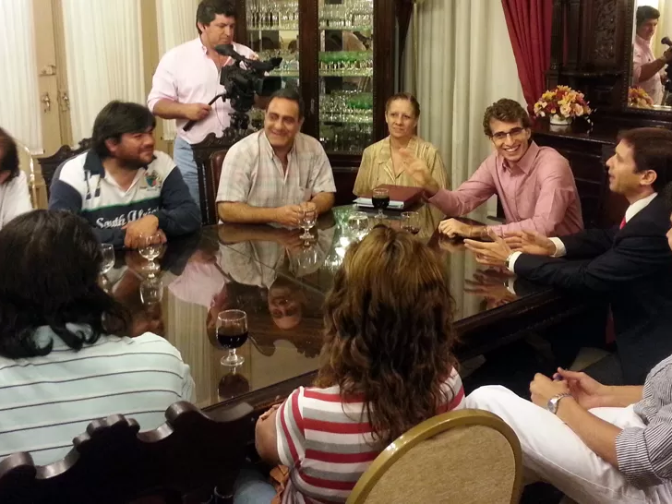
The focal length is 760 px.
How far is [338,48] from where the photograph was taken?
14.8 feet

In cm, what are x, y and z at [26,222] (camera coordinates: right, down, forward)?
(-53, -5, 132)

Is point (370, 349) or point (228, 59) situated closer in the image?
point (370, 349)

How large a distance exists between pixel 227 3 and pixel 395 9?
1112 millimetres

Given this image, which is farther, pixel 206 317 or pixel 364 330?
pixel 206 317

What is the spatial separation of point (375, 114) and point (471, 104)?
0.58m

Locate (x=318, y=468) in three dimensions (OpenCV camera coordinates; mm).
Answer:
(-27, 347, 1223)

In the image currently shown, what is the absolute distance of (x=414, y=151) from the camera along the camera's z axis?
3.42 m

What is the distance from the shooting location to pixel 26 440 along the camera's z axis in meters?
1.17

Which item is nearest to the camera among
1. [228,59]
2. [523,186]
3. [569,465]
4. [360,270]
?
[360,270]

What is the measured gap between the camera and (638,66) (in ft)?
12.3

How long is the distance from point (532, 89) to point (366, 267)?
330 cm

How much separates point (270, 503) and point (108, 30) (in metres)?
3.55

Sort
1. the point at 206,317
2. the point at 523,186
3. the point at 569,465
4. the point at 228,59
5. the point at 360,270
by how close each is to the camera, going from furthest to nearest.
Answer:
1. the point at 228,59
2. the point at 523,186
3. the point at 206,317
4. the point at 569,465
5. the point at 360,270

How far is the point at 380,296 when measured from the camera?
1.19 m

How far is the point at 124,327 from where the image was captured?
1343 millimetres

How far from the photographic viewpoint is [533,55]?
13.6ft

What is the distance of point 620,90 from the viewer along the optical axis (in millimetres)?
3847

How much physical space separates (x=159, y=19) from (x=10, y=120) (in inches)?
42.2

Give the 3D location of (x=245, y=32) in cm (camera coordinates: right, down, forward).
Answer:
(-53, -128, 446)

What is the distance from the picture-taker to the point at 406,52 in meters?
4.83

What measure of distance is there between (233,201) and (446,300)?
5.80ft

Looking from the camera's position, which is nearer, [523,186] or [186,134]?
[523,186]
